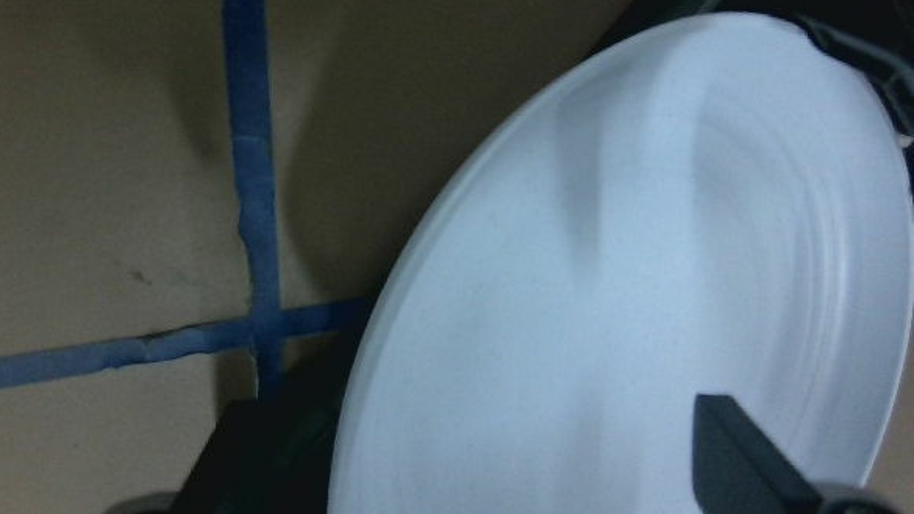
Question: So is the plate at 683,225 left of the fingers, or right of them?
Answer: The answer is right.

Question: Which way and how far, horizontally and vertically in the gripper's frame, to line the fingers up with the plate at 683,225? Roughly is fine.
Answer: It's 0.06 metres right and 0.03 metres up in the gripper's frame.

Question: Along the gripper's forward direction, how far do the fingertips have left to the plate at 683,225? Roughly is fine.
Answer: 0.06 metres forward.

